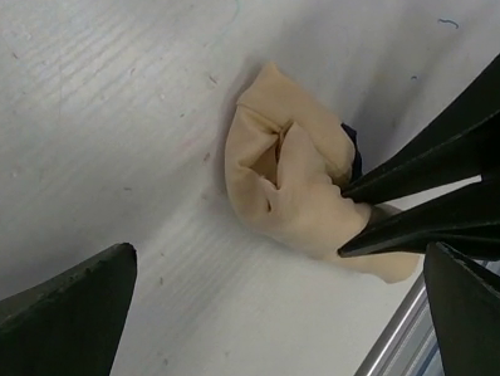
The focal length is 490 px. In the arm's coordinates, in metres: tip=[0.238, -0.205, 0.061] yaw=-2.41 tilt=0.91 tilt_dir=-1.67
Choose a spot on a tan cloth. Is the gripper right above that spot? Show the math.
Tan cloth: pixel (290, 152)
Where the gripper would land: (186, 203)
Gap right in the picture ≈ 0.035 m
Gap up in the picture ≈ 0.017 m
Picture right, in the arm's axes = (cos(yaw), sin(yaw)) = (cos(-2.41), sin(-2.41)) = (-0.744, -0.668)
Picture up, in the arm's axes = (-sin(yaw), cos(yaw)) = (0.668, -0.744)
Move = gap right × picture right + gap up × picture up = 0.035 × (-0.744, -0.668) + 0.017 × (0.668, -0.744) = (-0.015, -0.036) m
Target = tip + move = (0.238, -0.205) + (-0.015, -0.036) = (0.223, -0.241) m
Distance to move = √((-0.015)² + (-0.036)²) = 0.039 m
Lined up (within 0.02 m)? 0.039 ≥ 0.02, so no
